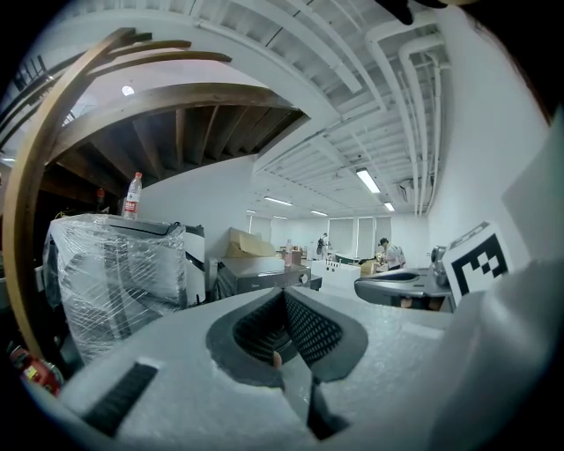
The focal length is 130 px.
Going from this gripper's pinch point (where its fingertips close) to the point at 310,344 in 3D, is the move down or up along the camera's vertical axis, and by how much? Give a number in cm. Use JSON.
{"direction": "down", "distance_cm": 2.8}

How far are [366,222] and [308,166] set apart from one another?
426.8cm

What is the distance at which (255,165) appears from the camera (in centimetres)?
242.8

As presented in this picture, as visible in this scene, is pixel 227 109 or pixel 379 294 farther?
pixel 227 109

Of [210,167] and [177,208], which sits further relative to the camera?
[210,167]

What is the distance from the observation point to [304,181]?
3573mm

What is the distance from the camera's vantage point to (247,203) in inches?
86.99

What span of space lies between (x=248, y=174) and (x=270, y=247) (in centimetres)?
129.1

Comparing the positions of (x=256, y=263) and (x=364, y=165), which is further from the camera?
(x=364, y=165)

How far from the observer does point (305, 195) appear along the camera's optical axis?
456.0cm

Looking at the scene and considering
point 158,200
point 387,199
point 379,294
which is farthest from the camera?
point 387,199

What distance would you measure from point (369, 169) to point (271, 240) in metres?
4.773

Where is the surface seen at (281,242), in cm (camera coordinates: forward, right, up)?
(629.9, -1.8, -99.2)

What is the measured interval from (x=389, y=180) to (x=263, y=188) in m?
3.539

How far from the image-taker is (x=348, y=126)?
1.216 metres

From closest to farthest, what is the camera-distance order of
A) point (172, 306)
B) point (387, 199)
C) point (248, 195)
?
point (172, 306) < point (248, 195) < point (387, 199)

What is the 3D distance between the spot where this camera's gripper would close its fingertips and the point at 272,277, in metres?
0.726

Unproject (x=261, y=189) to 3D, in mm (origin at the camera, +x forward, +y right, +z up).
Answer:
(4394, -695, 1083)

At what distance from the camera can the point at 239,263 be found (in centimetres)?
97.1

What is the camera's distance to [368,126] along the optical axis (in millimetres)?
1368

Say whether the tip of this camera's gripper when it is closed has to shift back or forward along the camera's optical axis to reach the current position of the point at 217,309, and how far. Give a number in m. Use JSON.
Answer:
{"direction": "back", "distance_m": 0.038}

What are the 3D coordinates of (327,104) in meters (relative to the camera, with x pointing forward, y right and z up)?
(1.006, 0.440, 1.140)

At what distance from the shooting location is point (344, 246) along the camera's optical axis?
5673 millimetres

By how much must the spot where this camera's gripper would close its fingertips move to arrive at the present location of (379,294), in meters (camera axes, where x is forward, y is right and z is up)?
(0.030, 0.120, -0.042)

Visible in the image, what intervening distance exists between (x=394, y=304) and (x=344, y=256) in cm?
617.0

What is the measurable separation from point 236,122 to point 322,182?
283.4 cm

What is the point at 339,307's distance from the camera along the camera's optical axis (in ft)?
0.232
